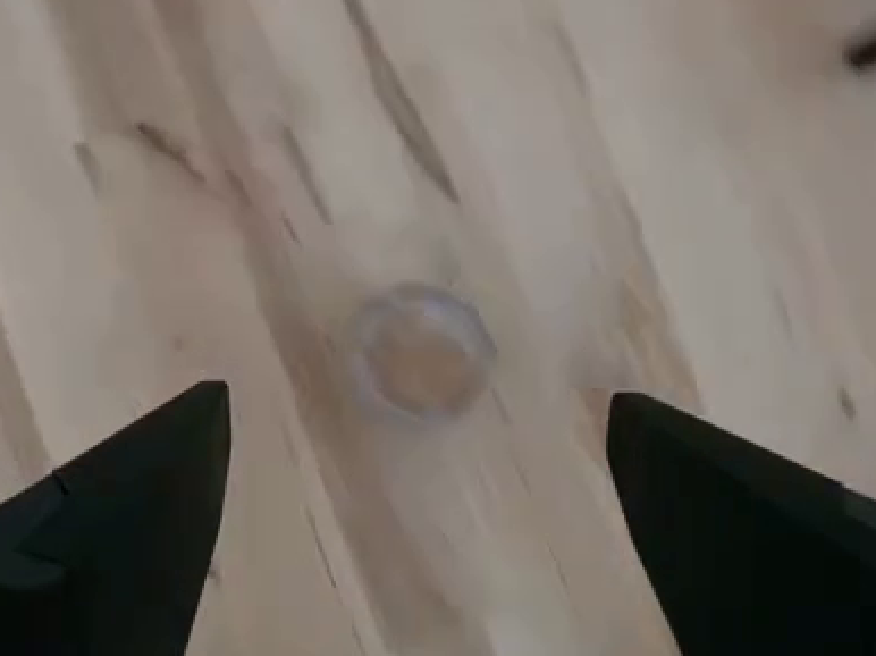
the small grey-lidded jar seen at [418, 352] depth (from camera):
0.259 metres
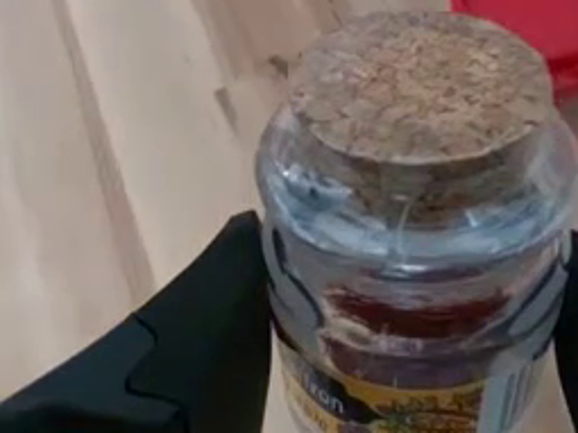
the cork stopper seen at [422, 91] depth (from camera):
0.081 metres
